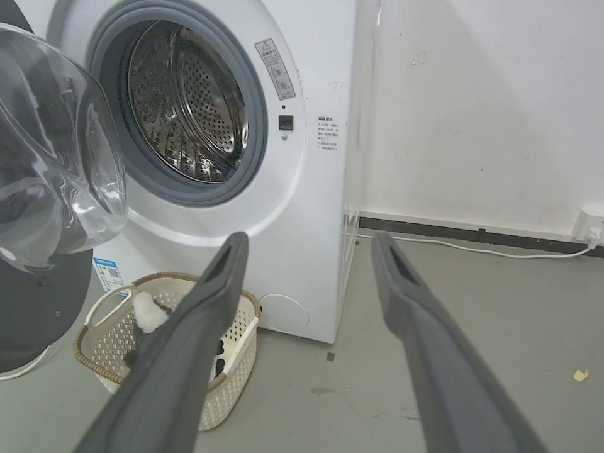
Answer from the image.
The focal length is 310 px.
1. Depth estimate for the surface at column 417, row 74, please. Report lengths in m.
~0.824 m.
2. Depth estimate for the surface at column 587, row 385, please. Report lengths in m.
~0.589 m.
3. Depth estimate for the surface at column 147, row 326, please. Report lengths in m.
~0.581 m.
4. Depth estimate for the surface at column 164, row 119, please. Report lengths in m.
~0.707 m.
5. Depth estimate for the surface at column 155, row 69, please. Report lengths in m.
~0.651 m.
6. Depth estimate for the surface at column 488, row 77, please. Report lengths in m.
~0.783 m.
